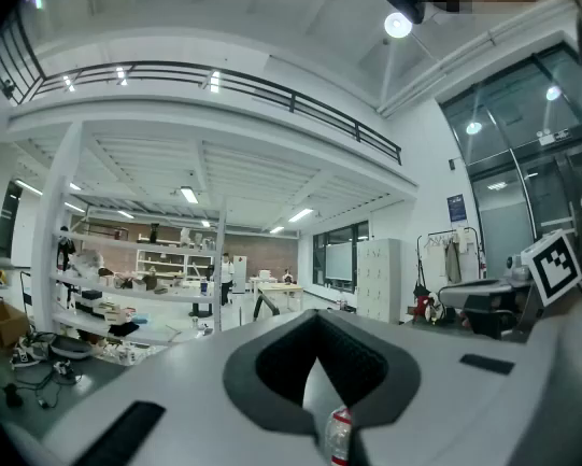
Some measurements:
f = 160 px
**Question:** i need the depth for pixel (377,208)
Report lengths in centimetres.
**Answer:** 362.6 centimetres

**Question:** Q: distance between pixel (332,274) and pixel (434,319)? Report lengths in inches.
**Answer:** 151.7 inches

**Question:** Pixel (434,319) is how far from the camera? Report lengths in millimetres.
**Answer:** 1773 millimetres

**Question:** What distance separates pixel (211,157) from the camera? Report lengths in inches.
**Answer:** 92.9 inches

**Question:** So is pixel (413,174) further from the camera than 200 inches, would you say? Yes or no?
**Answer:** no

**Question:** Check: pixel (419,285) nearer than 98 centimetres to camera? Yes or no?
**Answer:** no

